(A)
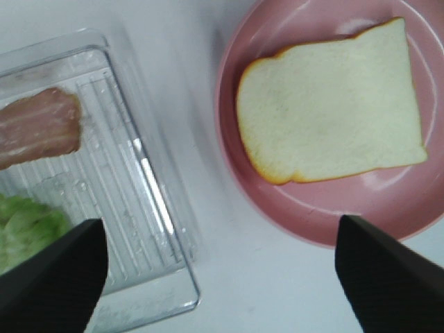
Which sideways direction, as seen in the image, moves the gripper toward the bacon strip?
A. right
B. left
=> B
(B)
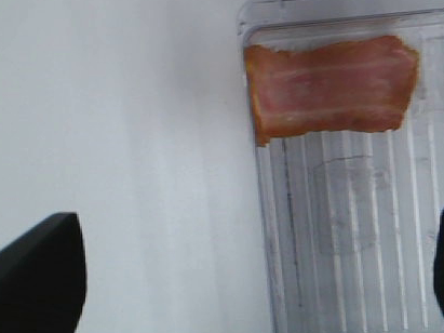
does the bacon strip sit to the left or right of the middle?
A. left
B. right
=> B
